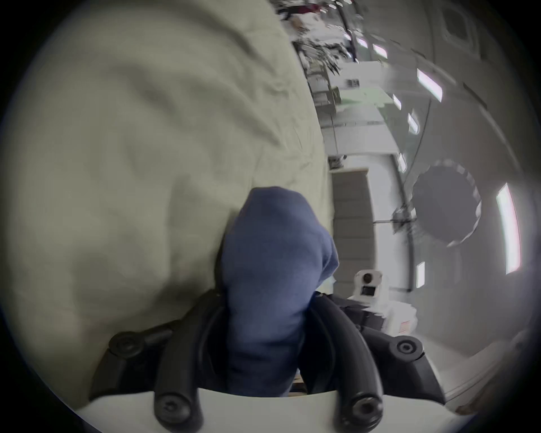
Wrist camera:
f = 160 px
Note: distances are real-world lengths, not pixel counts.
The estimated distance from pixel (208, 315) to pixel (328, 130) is 3817 mm.
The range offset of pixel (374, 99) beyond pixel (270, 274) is 2424 mm.
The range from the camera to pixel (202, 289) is 85 mm.
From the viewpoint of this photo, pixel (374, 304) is 159 mm away.
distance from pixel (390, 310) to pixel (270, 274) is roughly 197 mm
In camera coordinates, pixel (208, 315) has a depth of 64 mm.
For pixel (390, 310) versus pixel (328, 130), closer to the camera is pixel (390, 310).
